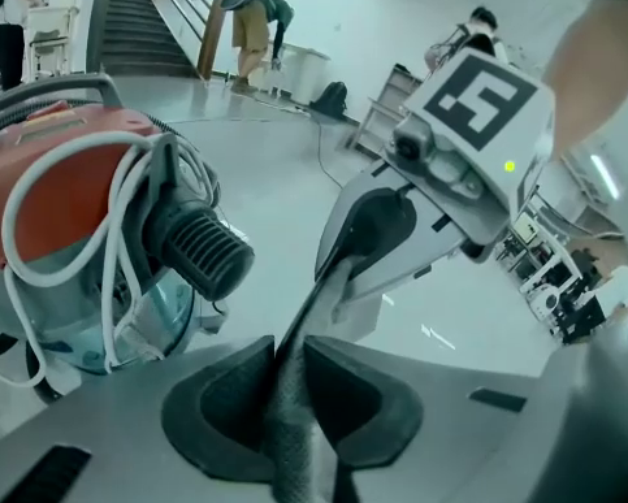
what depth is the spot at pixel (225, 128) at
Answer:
0.63 metres
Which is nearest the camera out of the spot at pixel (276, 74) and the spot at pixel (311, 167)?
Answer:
The spot at pixel (311, 167)
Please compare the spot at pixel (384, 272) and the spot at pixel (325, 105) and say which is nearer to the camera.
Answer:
The spot at pixel (384, 272)
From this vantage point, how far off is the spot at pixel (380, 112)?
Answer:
2.23 metres
